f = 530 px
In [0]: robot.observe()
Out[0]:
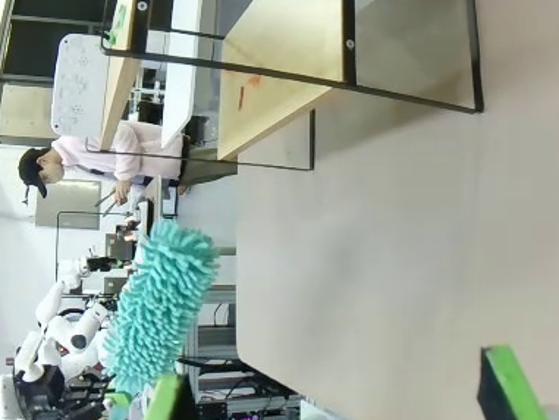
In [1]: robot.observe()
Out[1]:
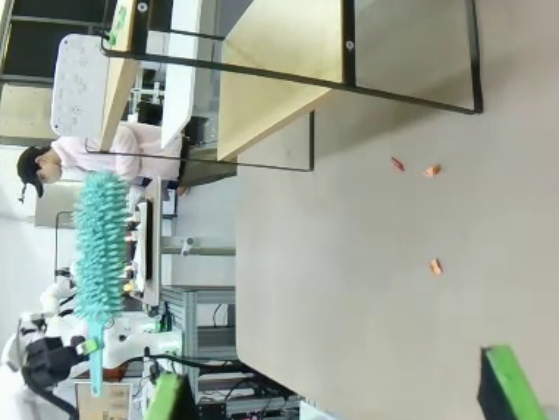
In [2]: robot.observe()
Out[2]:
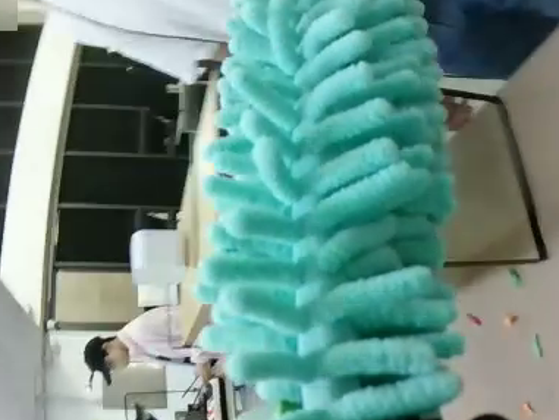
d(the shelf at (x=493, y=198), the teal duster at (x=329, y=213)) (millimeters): 538
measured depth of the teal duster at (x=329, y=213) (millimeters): 118
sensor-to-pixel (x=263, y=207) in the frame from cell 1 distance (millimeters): 1069
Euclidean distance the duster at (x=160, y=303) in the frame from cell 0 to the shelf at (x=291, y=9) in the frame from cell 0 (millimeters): 401
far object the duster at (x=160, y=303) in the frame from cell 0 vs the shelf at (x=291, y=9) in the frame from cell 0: duster
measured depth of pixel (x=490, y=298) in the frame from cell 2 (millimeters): 598
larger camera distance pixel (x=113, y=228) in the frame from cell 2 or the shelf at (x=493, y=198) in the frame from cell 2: pixel (x=113, y=228) in the frame from cell 2
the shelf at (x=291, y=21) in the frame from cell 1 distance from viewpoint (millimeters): 547
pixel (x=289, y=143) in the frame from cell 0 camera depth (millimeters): 951
